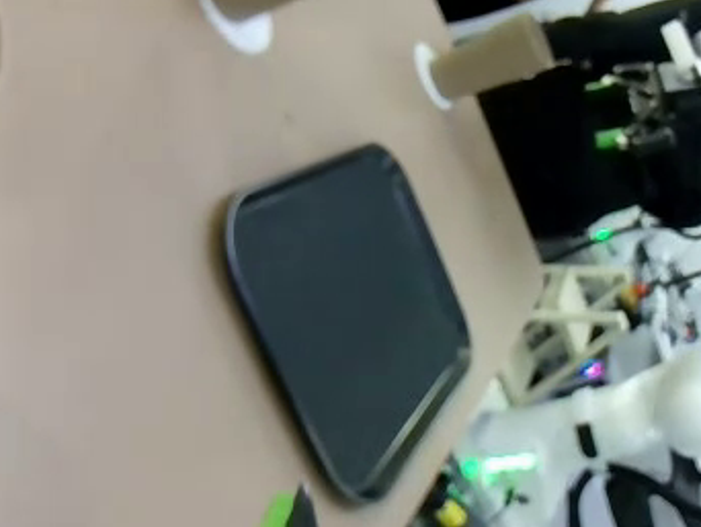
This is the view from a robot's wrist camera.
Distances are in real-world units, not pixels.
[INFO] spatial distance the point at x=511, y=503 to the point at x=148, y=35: 85.1 centimeters
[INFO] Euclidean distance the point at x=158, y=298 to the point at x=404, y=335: 31.1 centimeters
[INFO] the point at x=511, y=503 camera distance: 107.2 centimeters
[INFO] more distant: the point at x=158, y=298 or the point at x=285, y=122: the point at x=285, y=122
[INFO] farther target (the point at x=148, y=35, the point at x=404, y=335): the point at x=404, y=335
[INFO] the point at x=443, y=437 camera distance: 71.8 centimeters
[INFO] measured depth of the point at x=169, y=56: 54.2 centimeters
